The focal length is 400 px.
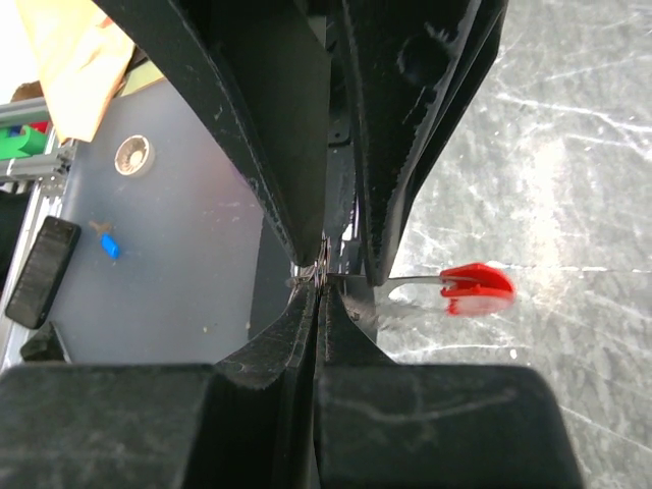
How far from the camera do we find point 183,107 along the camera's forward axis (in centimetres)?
60.7

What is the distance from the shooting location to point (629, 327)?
1.158ft

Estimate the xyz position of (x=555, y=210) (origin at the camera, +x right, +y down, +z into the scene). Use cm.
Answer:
(22.2, -3.2, 39.8)

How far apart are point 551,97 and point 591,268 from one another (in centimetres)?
18.9

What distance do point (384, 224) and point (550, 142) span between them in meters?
0.394

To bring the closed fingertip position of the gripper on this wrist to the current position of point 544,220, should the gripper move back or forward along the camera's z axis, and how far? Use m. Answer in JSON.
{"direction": "forward", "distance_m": 0.250}

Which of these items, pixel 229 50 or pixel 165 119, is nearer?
pixel 229 50

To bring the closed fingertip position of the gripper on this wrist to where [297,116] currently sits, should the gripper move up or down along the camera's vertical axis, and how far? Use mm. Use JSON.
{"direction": "up", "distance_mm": 52}

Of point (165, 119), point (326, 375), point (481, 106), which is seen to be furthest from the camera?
point (165, 119)

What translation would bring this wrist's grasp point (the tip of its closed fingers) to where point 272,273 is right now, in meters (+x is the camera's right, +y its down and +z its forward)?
(-0.068, 0.019, 0.333)

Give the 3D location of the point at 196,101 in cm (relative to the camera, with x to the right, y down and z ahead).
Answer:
(-3.0, -3.0, 8.6)

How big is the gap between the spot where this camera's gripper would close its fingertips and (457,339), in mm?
291

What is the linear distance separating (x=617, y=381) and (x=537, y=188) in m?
0.191

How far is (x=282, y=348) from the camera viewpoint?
0.086 m

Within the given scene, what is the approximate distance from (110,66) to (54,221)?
267 millimetres

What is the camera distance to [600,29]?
0.430 m

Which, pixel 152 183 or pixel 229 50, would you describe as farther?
pixel 152 183

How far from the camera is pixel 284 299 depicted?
0.467m

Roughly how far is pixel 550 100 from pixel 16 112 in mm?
862

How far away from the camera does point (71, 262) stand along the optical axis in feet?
1.984

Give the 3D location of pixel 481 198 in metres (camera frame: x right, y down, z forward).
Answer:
(0.158, -0.047, 0.426)

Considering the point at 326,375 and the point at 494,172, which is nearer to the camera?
the point at 326,375

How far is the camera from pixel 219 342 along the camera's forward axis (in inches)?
18.99

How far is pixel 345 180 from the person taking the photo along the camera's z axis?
1.593 ft

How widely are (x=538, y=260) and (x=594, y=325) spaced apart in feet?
0.246

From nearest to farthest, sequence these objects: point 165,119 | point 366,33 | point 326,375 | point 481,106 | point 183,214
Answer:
point 326,375
point 366,33
point 481,106
point 183,214
point 165,119

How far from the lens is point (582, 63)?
42.7cm
